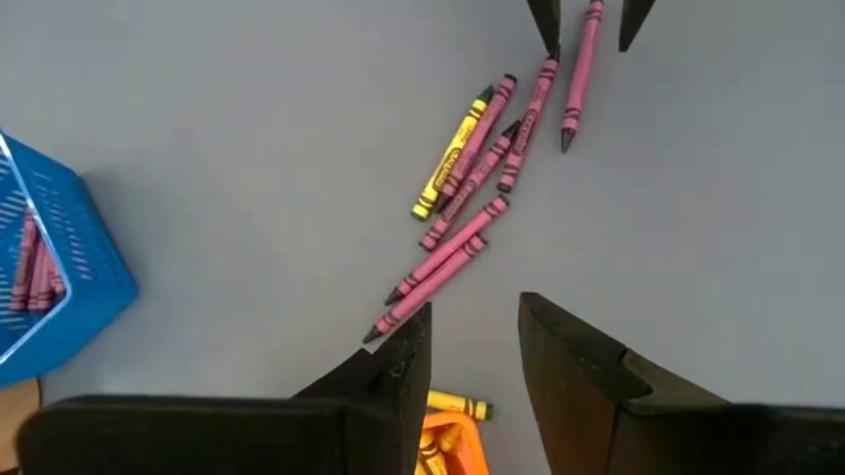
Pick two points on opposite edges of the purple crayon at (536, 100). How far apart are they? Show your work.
Real size ≈ 8.8 cm
Opposite edges: (502, 192), (556, 51)
Apparent size = √((556 - 502)² + (192 - 51)²) = 151 px
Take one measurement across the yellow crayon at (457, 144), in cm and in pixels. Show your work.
Real size ≈ 9.0 cm
Opposite edges: (417, 218), (489, 86)
Apparent size = √((489 - 417)² + (218 - 86)²) = 150 px
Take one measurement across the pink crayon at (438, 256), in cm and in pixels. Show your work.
Real size ≈ 9.3 cm
Opposite edges: (384, 304), (505, 199)
Apparent size = √((505 - 384)² + (304 - 199)²) = 160 px
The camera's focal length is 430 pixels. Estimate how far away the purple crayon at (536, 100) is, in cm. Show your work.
Depth = focal length × real size / apparent size = 430 × 8.8 / 151 = 25.1 cm
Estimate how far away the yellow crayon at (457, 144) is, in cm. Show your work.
Depth = focal length × real size / apparent size = 430 × 9.0 / 150 = 25.8 cm
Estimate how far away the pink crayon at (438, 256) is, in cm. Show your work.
Depth = focal length × real size / apparent size = 430 × 9.3 / 160 = 25.0 cm
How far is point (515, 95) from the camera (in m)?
0.256
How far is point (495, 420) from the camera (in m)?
0.229
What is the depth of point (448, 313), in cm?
24.5
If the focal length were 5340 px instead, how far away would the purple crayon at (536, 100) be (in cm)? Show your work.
Depth = focal length × real size / apparent size = 5340 × 8.8 / 151 = 311.2 cm
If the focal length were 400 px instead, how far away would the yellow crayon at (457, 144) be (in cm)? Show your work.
Depth = focal length × real size / apparent size = 400 × 9.0 / 150 = 24.0 cm
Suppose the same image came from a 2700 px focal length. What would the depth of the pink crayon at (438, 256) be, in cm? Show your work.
Depth = focal length × real size / apparent size = 2700 × 9.3 / 160 = 156.9 cm
